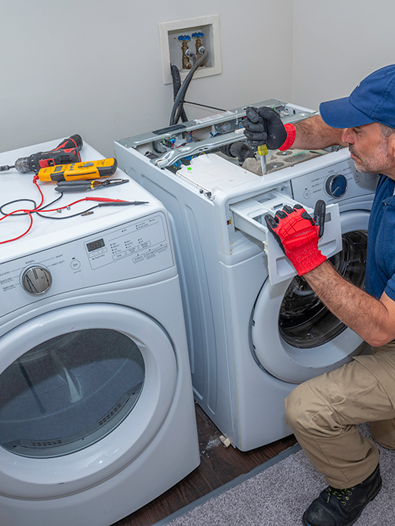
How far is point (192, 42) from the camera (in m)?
1.746
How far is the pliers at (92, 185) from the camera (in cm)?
123.4
